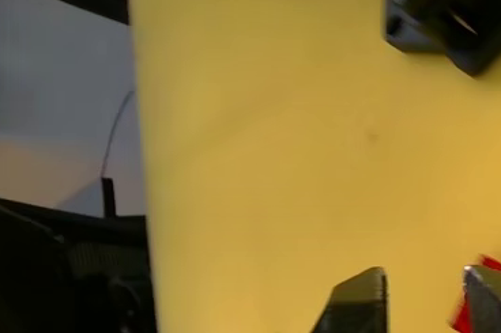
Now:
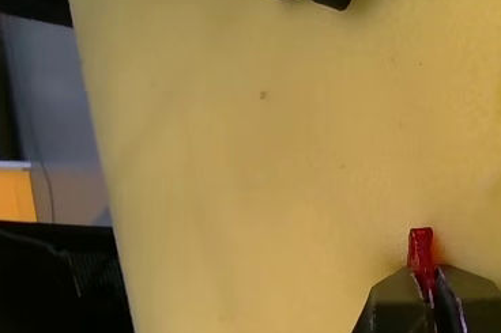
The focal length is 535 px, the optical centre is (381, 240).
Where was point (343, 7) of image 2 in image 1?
[478, 77]
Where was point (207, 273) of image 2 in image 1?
[267, 288]
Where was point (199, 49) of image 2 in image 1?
[295, 77]
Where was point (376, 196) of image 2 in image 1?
[488, 247]
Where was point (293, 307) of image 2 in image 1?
out of view
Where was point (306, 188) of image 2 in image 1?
[409, 227]
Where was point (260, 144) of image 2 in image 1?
[358, 178]
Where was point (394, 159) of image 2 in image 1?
out of view
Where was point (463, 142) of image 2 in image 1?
out of view
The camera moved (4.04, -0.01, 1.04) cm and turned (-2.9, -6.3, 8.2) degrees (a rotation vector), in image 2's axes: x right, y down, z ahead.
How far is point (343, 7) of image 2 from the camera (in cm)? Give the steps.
In image 1: (478, 77)
Lens distortion: small
Without the rotation = (478, 77) rotated by (2.9, 6.3, -8.2) degrees = (515, 25)
Shift in x = 515 − 343 = 172 px
Pixels from centre = 515 − 381 = 134 px
Depth = (focal length × move right − pixels from centre × move ahead) ÷ shift = (535 × 4.04 − 134 × 1.04) ÷ 172 = (2161.4 − 139.36) ÷ 172 = 2022.04 ÷ 172 = 11.8 cm
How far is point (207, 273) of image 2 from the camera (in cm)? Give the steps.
In image 1: (267, 288)
Lens distortion: small
Without the rotation = (267, 288) rotated by (2.9, 6.3, -8.2) degrees = (333, 272)
Shift in x = 333 − 207 = 126 px
Pixels from centre = 333 − 381 = -48 px
Depth = (focal length × move right − pixels from centre × move ahead) ÷ shift = (535 × 4.04 − (-48) × 1.04) ÷ 126 = (2161.4 − (-49.92)) ÷ 126 = 2211.32 ÷ 126 = 17.6 cm
